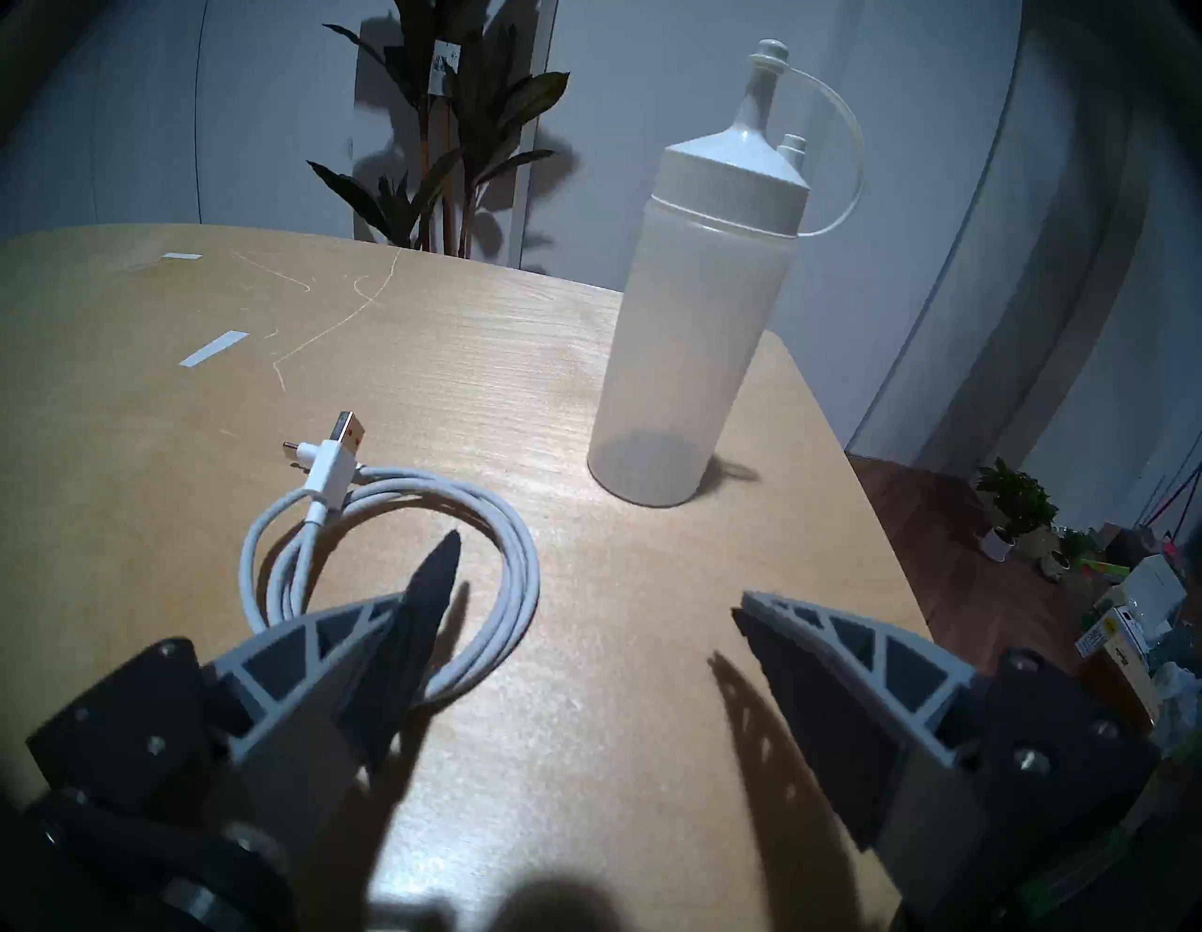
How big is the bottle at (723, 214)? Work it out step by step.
Physical span: about 16.0 cm
Edges: (636, 503), (776, 40)
Apparent span = sqrt((776 - 636)^2 + (503 - 40)^2) = 484 px
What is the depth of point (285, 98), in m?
1.204
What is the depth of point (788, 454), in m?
0.241
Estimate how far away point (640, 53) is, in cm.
115.0
